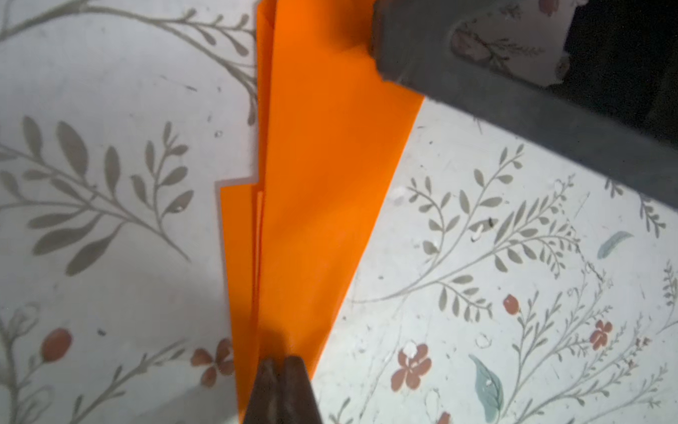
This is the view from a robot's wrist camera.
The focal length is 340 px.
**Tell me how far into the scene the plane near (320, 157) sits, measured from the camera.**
approximately 93 millimeters

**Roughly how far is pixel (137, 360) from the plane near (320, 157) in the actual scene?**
approximately 68 millimeters

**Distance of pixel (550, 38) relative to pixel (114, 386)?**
approximately 172 millimeters

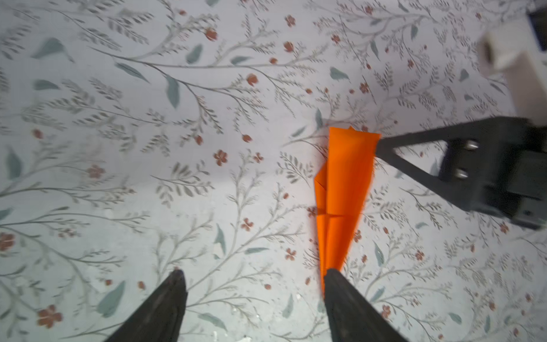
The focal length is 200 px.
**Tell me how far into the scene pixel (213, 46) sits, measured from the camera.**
approximately 242 millimeters

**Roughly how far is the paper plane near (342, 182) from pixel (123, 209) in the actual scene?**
approximately 249 millimeters

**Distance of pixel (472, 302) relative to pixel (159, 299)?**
approximately 429 millimeters

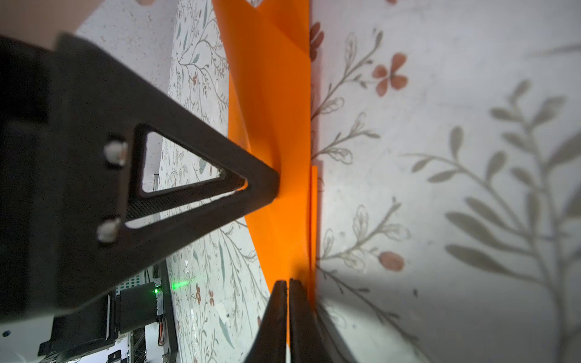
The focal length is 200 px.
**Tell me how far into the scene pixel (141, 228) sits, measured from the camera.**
approximately 66 millimeters

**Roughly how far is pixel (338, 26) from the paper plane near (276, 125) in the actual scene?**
approximately 47 millimeters

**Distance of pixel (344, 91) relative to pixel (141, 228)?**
approximately 85 millimeters

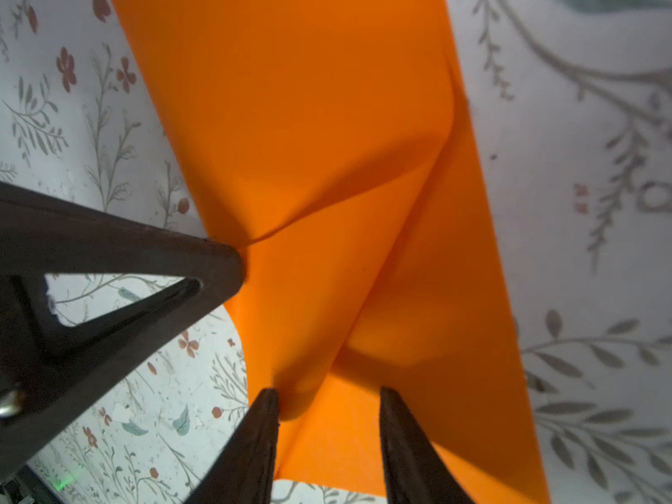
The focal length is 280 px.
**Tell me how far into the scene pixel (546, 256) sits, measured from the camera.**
approximately 69 millimeters

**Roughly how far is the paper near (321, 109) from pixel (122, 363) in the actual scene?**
approximately 92 millimeters

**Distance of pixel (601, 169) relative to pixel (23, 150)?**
approximately 270 millimeters

